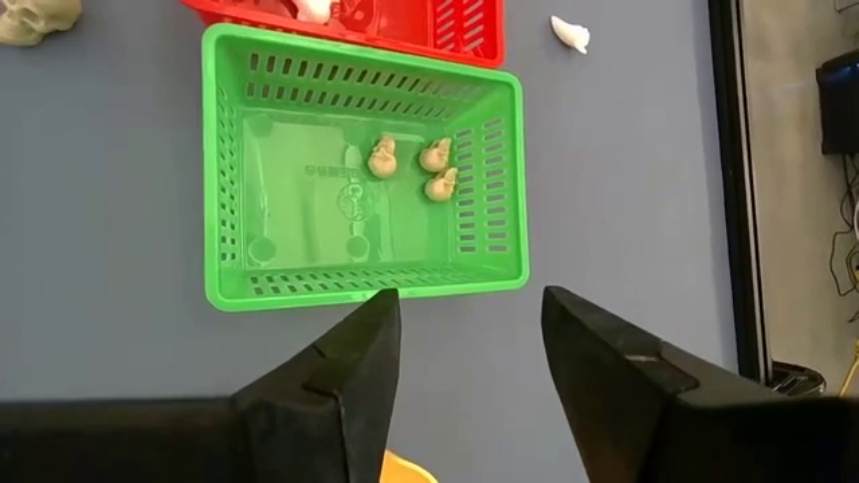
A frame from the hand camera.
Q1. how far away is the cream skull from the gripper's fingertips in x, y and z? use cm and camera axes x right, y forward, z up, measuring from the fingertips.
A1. [-17.8, 7.1, 10.7]

